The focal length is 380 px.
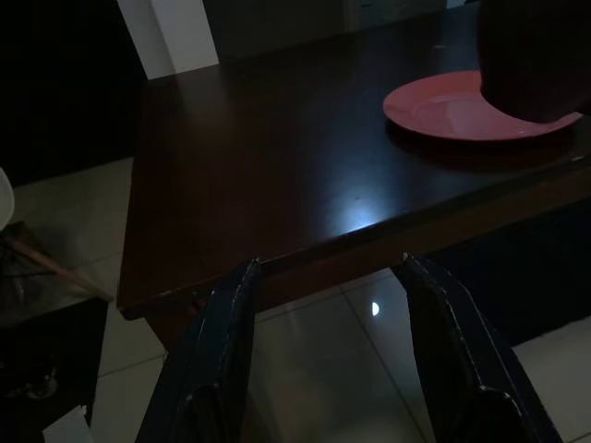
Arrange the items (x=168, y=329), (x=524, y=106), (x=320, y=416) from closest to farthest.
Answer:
(x=524, y=106) < (x=168, y=329) < (x=320, y=416)

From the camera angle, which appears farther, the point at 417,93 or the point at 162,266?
the point at 417,93

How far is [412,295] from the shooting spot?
9.9 centimetres

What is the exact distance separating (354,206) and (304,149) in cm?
13.2

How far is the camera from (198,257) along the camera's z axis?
31.1cm

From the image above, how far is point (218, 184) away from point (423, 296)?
0.339 meters

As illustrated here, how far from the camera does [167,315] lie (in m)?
0.297

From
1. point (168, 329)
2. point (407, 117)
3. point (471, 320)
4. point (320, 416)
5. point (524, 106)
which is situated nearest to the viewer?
point (471, 320)

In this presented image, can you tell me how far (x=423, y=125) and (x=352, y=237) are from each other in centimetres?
19.1

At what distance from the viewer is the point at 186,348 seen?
0.074 meters

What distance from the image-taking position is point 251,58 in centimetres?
85.9

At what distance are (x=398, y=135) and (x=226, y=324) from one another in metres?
0.388

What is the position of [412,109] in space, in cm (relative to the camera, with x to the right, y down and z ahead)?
(13.6, -13.2, 46.4)

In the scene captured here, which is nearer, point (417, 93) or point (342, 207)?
point (342, 207)

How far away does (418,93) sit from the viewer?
490mm

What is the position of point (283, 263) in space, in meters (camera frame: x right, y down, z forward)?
(-0.014, 0.037, 0.303)

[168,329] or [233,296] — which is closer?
[233,296]

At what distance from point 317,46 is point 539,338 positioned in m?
0.873

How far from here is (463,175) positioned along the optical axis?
1.118 ft

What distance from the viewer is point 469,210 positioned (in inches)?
12.91

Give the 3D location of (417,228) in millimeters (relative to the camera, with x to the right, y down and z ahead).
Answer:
(99, 10, 322)

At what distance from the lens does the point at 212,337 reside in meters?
0.075

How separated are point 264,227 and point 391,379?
72.7 centimetres
